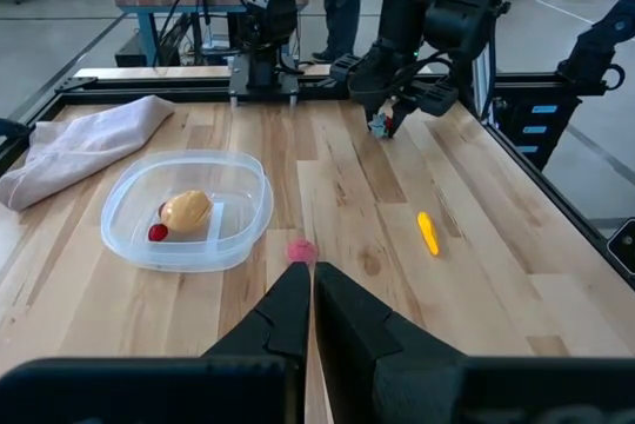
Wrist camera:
**Which way is the container at (221, 172) from the fingertips, left or right, and how far?**
93 millimetres left

**Project the fingertip-to-pink ball vector onto the approach axis: how long is it?**
276 millimetres

**How much more forward travel do the fingers need to be level with the container at (221, 172)?**
401 millimetres

